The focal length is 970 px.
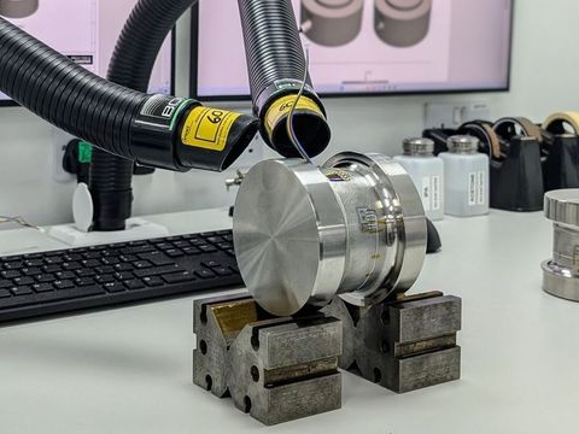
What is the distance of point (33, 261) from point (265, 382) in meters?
0.49

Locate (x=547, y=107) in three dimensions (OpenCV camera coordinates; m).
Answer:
(0.57, -0.24, 2.13)

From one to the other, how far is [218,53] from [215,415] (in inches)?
37.1

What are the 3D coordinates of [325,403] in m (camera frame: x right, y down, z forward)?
(0.03, 0.16, 0.81)

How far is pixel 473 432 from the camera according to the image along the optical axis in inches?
29.9

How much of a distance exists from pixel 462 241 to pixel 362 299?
62 cm

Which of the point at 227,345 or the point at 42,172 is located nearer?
the point at 227,345

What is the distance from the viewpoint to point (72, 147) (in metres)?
1.52

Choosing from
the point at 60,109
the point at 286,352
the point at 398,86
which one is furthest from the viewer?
the point at 398,86

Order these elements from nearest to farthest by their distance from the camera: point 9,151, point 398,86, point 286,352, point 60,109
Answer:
point 286,352 < point 60,109 < point 9,151 < point 398,86

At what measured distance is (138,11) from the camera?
134 cm

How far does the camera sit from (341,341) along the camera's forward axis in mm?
827

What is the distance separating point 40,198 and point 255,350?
824 millimetres

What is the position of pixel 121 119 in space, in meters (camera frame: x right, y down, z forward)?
(-0.15, -0.09, 0.90)

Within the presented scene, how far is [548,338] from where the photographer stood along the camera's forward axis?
3.28 feet

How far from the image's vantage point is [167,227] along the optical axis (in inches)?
59.7

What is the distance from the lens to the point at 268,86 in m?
0.95

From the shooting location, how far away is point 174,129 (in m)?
0.87

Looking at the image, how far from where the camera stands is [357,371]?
0.91 m

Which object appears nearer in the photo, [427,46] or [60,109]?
[60,109]

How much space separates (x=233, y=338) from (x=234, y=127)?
18 centimetres

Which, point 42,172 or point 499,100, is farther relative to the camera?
point 499,100

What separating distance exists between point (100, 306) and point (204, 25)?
0.67 m
